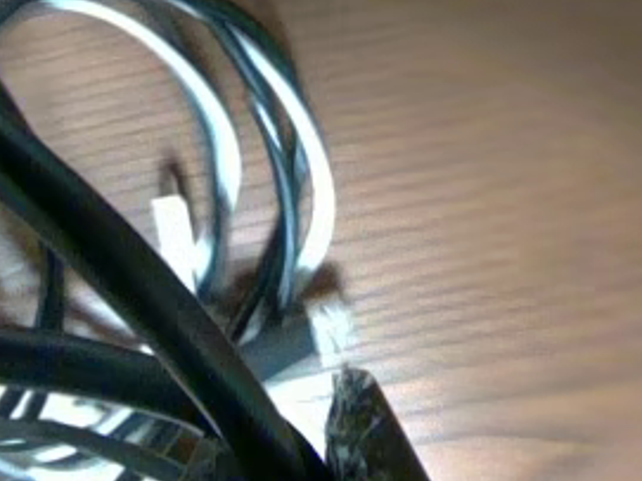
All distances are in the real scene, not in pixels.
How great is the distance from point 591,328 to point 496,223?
0.140 feet

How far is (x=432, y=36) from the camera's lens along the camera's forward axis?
0.213 metres

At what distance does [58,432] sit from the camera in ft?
0.667

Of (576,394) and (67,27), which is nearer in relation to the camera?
(67,27)

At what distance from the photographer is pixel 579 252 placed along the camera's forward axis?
0.228 meters

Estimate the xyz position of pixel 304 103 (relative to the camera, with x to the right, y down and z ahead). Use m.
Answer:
(-0.005, -0.038, 0.209)

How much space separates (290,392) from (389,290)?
0.040m

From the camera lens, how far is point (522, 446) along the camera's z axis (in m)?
0.234

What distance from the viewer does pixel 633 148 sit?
22.5cm

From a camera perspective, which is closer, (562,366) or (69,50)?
(69,50)

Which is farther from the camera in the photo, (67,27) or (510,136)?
(510,136)

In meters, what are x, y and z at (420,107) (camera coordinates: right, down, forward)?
(0.028, -0.038, 0.215)

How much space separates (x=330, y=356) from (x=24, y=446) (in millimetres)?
87

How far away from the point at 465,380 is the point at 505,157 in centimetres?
6.5

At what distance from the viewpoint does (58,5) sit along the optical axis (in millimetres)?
197

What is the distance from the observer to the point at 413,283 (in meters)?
0.222

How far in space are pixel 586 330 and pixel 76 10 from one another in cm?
17.1

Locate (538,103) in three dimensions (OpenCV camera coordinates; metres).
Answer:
(0.062, -0.039, 0.220)

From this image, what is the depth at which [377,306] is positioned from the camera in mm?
222

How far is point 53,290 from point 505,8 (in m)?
0.148

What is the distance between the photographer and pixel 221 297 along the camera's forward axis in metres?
0.215
